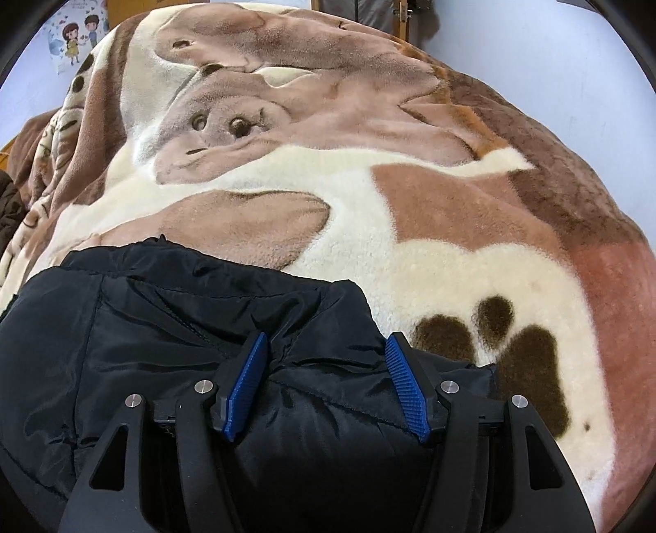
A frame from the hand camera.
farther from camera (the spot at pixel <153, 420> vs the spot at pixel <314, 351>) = the spot at pixel <314, 351>
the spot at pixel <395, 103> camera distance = 34.1 cm
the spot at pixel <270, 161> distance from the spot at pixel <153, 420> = 25.9 cm
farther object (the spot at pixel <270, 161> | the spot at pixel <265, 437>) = the spot at pixel <270, 161>
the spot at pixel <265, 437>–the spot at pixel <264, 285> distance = 7.9 cm
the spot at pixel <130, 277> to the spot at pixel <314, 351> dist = 12.9 cm
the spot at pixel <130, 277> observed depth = 13.0 cm
